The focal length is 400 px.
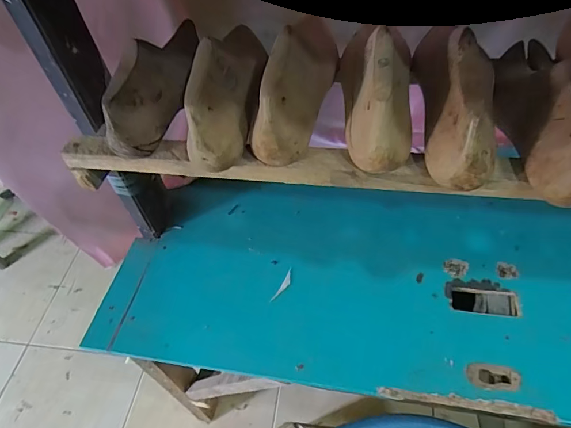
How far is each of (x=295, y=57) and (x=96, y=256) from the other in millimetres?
477

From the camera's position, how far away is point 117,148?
1.279 ft

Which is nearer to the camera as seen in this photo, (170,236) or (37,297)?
(170,236)

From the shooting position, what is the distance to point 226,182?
71.5 cm

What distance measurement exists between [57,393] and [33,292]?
0.37 metres

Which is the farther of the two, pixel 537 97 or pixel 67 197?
pixel 67 197

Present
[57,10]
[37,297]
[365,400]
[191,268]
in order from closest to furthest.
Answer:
1. [57,10]
2. [191,268]
3. [365,400]
4. [37,297]

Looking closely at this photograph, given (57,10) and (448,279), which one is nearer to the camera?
(57,10)

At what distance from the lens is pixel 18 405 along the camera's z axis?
1.12 m

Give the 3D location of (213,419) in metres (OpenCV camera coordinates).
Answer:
(-0.181, 0.523, 1.018)

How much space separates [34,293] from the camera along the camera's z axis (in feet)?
4.34

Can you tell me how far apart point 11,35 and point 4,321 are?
1.14m

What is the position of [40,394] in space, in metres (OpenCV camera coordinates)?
(-0.680, 0.501, 1.130)

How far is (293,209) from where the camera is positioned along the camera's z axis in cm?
65.4

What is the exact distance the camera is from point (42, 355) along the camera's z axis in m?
1.21

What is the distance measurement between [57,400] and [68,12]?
1.07 meters

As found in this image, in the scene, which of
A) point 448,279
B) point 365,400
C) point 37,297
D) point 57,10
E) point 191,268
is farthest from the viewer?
point 37,297

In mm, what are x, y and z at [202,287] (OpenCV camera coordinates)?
(-121, 108, 591)

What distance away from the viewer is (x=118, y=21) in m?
0.52

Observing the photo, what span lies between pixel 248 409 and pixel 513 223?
79.5 cm

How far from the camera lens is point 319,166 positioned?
37.8 centimetres

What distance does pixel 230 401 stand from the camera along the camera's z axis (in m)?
1.04

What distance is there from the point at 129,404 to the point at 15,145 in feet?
2.77
